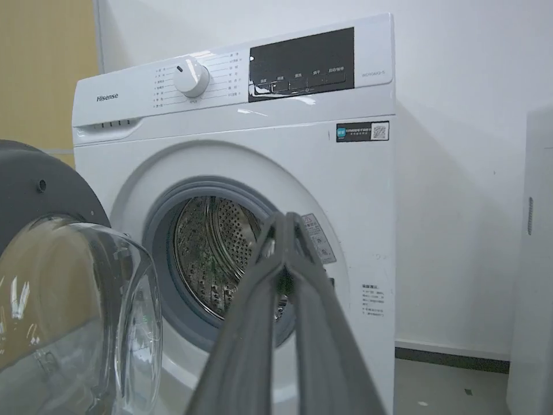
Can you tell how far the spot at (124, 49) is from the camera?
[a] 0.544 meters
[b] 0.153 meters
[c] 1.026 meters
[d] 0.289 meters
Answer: [c] 1.026 meters
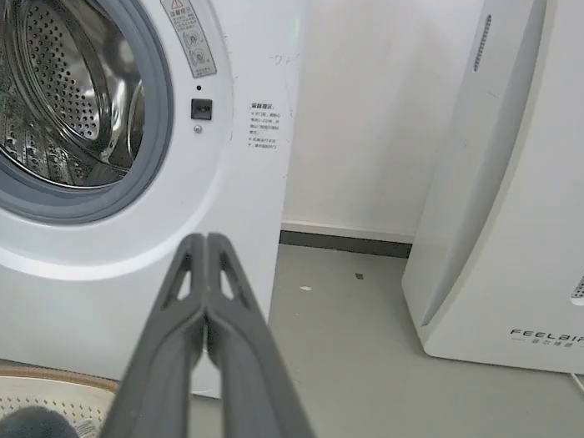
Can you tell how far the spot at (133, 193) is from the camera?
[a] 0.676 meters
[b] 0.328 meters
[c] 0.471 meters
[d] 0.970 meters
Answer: [c] 0.471 meters
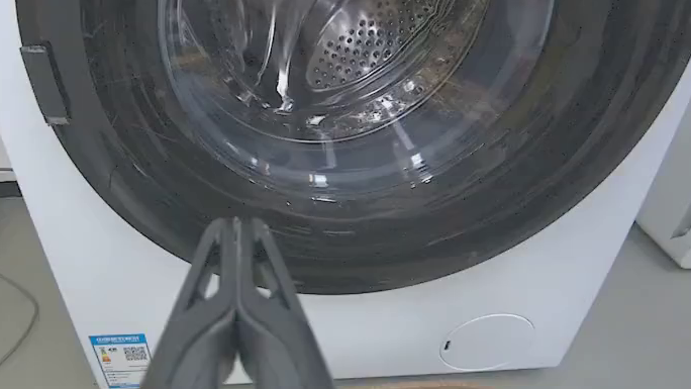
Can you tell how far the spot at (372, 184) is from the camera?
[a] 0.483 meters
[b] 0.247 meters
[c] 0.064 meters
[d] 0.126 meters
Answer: [a] 0.483 meters
